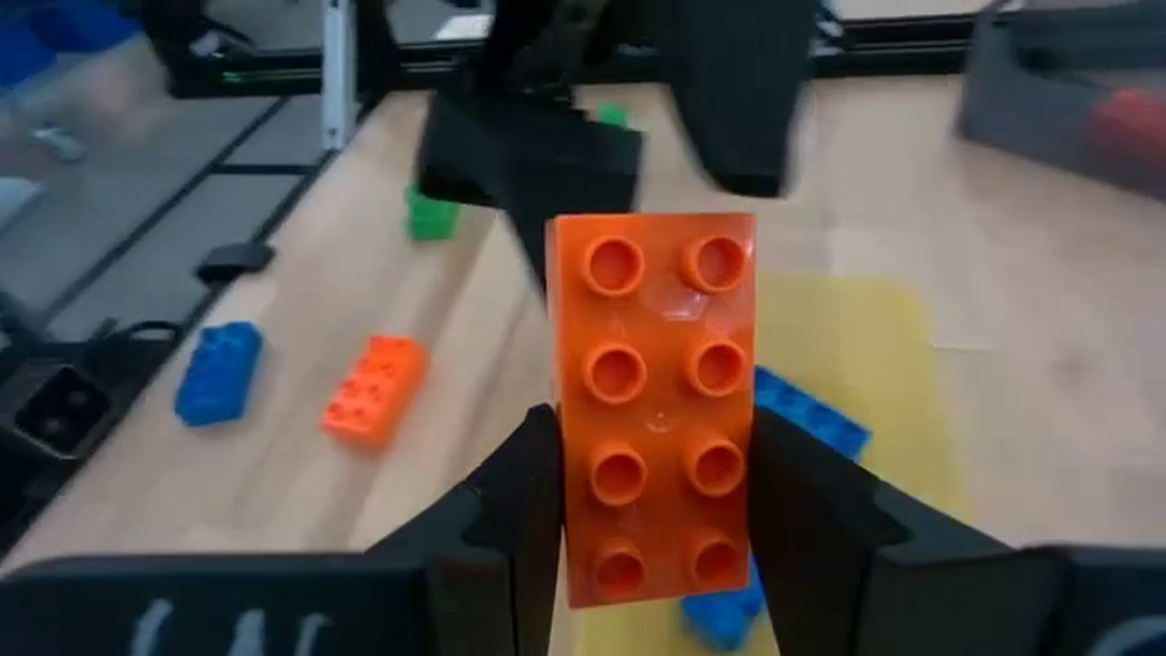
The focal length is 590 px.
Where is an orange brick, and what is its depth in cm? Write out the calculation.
Pixel: (649, 405)
Edge pixels: (651, 214), (651, 598)
Span in the image = 598 - 214 = 384 px
Real span ≈ 6.1 cm
Distance = focal length · real span / span in the image = 590 · 6.1 / 384 = 9.4 cm
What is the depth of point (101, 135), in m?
2.72
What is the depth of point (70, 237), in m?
2.16
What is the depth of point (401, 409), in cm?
32.9
